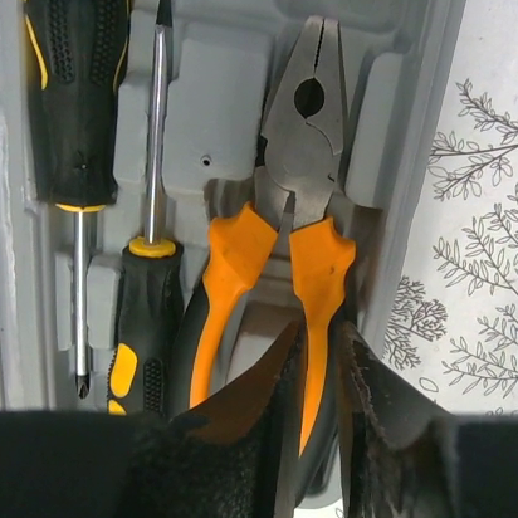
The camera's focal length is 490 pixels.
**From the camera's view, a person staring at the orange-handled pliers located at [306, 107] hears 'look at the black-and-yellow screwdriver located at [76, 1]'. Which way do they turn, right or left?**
Left

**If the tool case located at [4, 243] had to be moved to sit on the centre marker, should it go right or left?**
Right

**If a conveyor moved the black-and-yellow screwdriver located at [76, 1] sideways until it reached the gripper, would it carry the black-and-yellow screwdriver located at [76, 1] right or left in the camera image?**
Right

